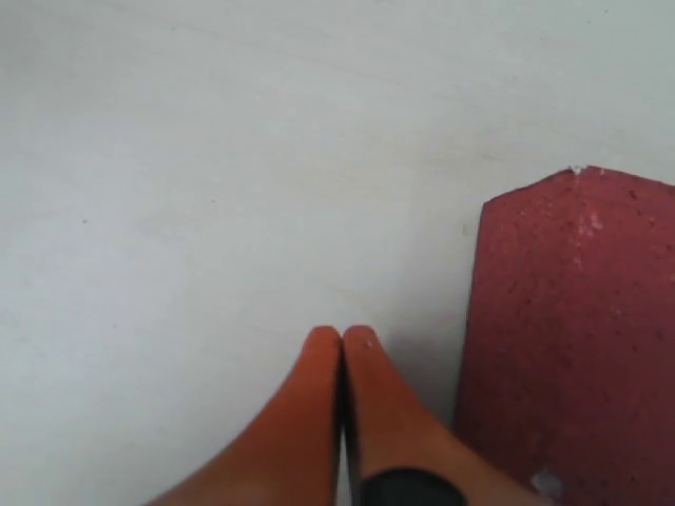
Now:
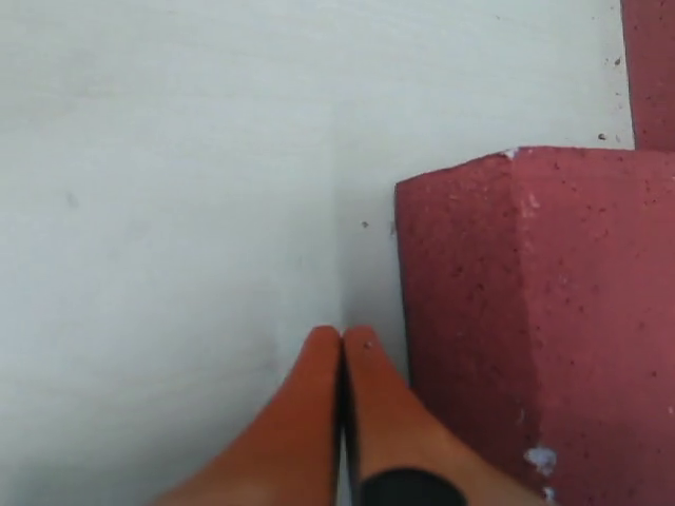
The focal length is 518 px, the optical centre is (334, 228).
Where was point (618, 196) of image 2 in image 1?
out of view
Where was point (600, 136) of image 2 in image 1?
out of view
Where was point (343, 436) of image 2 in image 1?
on the gripper
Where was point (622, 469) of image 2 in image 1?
out of view
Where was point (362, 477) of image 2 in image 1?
on the gripper
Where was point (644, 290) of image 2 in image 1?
out of view
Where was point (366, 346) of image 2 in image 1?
on the gripper
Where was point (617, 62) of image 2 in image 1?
out of view
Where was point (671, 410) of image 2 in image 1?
out of view
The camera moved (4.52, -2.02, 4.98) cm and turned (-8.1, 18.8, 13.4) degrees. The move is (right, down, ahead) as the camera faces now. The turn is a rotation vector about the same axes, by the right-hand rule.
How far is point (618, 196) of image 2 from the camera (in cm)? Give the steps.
In image 1: out of view, so can't triangulate
Depth ≈ 13.6 cm
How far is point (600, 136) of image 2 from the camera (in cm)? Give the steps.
In image 1: out of view, so can't triangulate
Depth ≈ 21.6 cm
